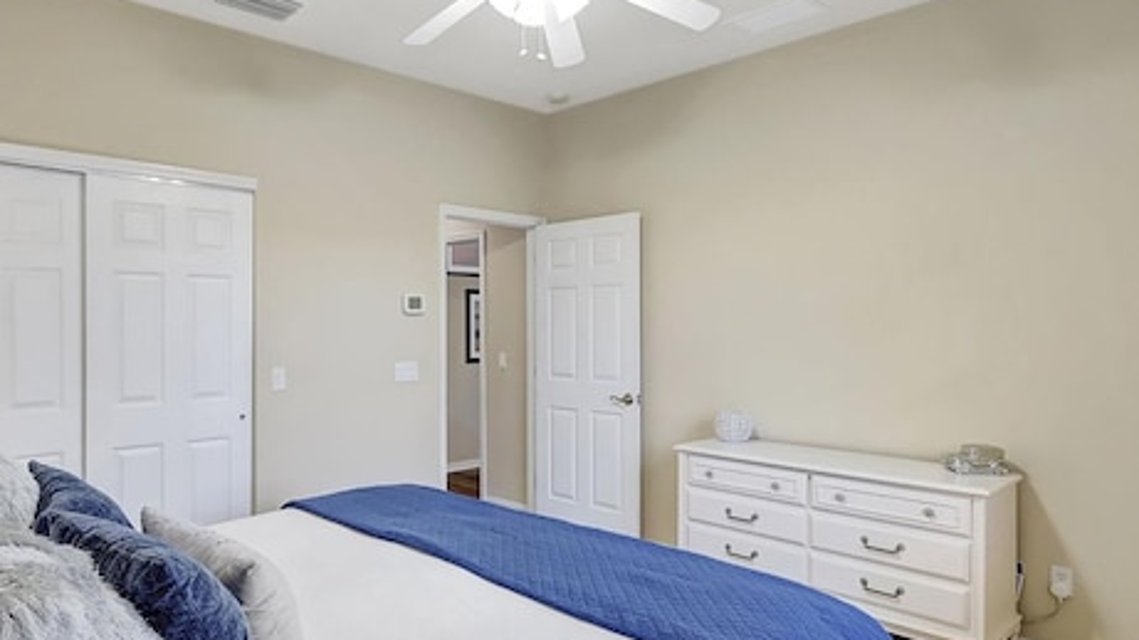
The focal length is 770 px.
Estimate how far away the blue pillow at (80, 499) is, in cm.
175.6
